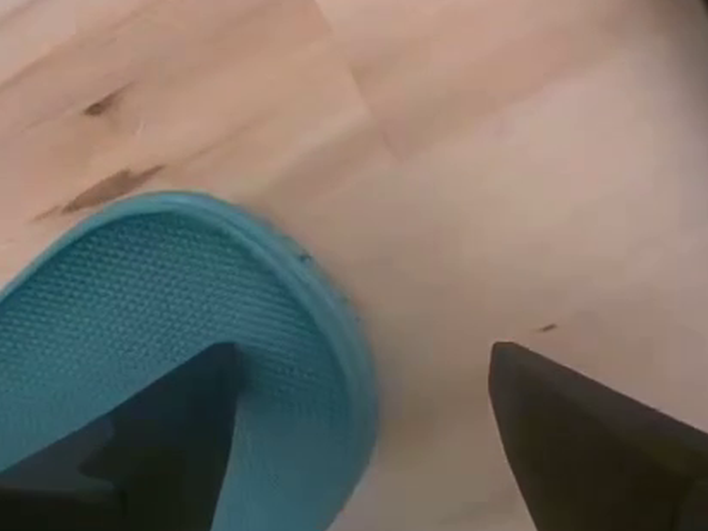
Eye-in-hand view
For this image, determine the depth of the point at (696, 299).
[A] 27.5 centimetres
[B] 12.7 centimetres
B
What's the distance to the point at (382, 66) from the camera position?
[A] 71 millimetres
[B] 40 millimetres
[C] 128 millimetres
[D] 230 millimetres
C
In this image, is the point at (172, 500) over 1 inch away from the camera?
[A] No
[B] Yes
B
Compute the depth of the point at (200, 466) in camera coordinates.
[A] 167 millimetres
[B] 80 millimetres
B
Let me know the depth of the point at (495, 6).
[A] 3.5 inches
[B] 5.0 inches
B
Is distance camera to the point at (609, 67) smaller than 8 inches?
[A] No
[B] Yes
B
